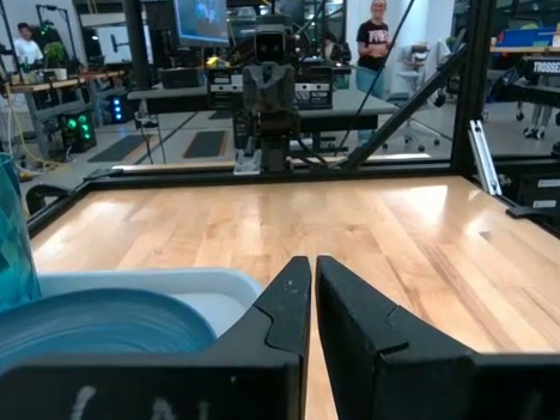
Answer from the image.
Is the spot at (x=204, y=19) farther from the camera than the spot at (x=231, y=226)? yep
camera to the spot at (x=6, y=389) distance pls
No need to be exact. approx. 36 millimetres
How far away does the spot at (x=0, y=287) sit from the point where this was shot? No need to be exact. approx. 340 millimetres
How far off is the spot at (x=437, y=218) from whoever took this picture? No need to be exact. approx. 579 millimetres
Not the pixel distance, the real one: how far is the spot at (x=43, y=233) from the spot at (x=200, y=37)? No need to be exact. approx. 838 millimetres
